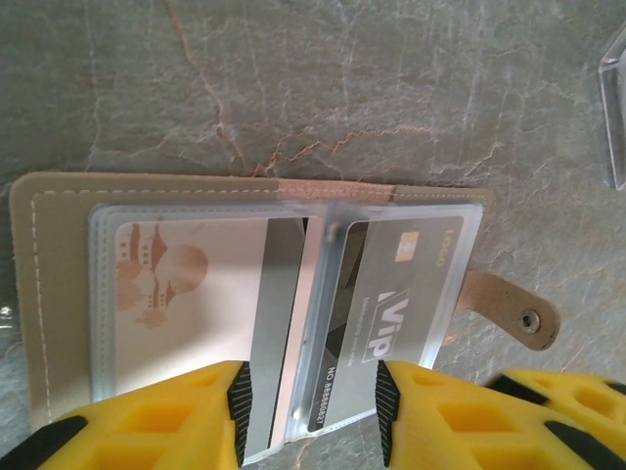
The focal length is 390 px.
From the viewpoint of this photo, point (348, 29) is 103 millimeters away.
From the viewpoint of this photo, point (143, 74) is 81 millimeters away.
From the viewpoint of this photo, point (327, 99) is 107 millimeters away.
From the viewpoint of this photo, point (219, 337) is 105 millimeters away.
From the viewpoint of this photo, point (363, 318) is 134 millimeters away.
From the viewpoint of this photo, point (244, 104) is 95 millimeters away.
